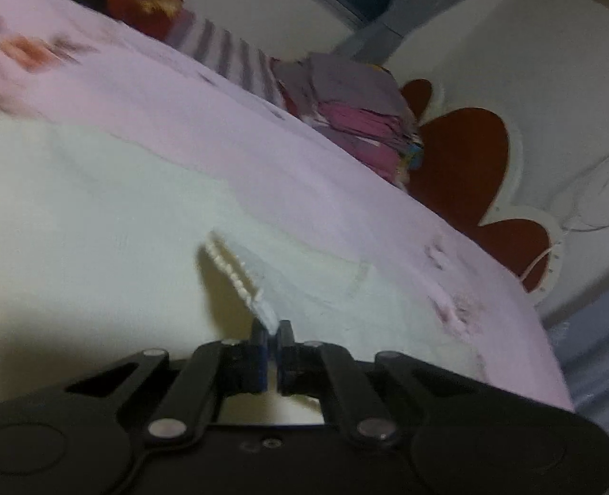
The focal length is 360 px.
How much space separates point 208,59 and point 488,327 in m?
1.170

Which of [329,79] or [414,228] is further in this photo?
[329,79]

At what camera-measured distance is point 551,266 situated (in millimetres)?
962

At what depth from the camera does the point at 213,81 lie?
0.328 m

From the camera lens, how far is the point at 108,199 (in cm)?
15.6

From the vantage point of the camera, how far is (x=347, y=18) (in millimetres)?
1543

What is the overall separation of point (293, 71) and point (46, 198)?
60.40 inches

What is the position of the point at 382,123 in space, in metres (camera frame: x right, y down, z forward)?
(0.315, -0.488, 1.311)

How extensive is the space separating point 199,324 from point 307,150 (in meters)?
0.264

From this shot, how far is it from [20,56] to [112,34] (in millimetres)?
116

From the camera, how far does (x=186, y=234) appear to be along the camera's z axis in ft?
0.602

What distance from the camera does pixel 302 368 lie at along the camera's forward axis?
10.3cm

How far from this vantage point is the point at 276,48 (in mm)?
1585

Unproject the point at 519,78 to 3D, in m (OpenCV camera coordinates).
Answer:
(1.034, -0.783, 1.289)

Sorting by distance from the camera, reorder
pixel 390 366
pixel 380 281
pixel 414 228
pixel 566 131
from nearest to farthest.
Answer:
pixel 390 366 < pixel 380 281 < pixel 414 228 < pixel 566 131

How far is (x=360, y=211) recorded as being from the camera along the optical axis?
1.232ft

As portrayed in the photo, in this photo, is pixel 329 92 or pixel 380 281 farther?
pixel 329 92

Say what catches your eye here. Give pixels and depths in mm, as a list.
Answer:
- garment [44,206]: 127 mm
- red headboard [468,158]: 1357 mm
